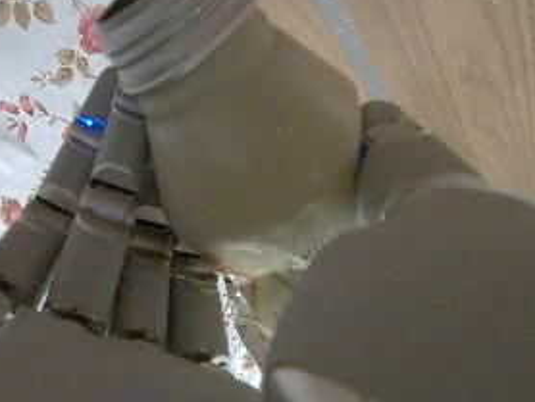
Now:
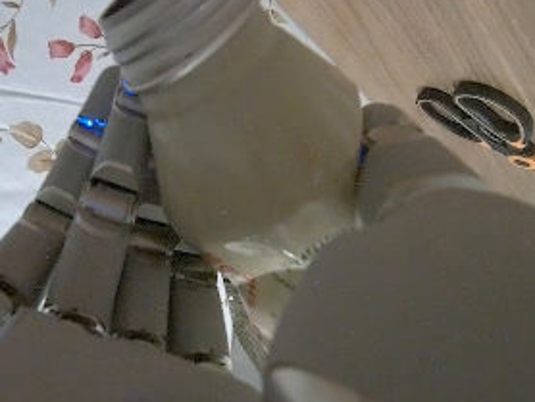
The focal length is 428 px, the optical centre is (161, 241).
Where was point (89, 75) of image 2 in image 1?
out of view
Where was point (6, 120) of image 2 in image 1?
out of view
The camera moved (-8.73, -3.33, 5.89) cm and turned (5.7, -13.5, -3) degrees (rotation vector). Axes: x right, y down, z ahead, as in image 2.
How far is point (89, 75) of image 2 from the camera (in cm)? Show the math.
In image 1: out of view, so can't triangulate
Depth by eye ≈ 36.5 cm
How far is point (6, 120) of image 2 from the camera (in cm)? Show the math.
In image 1: out of view, so can't triangulate
Depth by eye ≈ 35.2 cm
